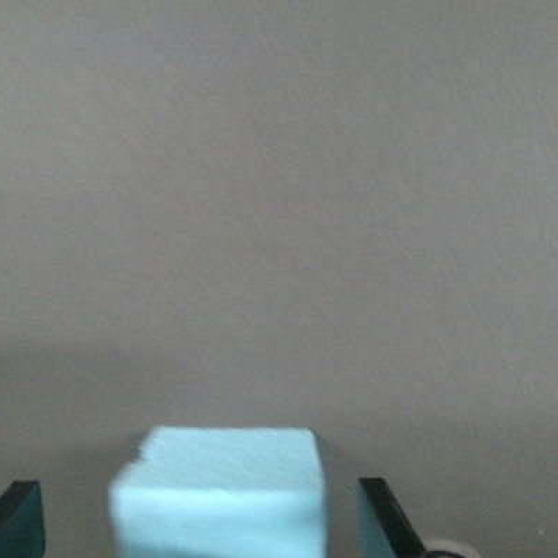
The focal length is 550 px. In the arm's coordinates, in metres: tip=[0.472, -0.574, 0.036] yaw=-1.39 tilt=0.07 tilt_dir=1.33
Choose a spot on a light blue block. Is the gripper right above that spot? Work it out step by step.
Light blue block: pixel (221, 530)
Spot straight below the gripper: (202, 515)
Error right in the picture ~ 0.007 m
Error up in the picture ~ -0.001 m
Picture right, in the arm's axes = (cos(yaw), sin(yaw)) = (cos(-1.39), sin(-1.39)) = (0.180, -0.984)
Picture up, in the arm's axes = (-sin(yaw), cos(yaw)) = (0.984, 0.180)
Move = error right * picture right + error up * picture up = 0.007 * (0.180, -0.984) + (-0.001) * (0.984, 0.180) = (0.000, -0.007) m
Goal = tip + move = (0.472, -0.574) + (0.000, -0.007) = (0.472, -0.581) m
Distance to move = sqrt(0.000**2 + (-0.007)**2) = 0.007 m
Lined up (within 0.02 m)? 0.007 < 0.02, so yes
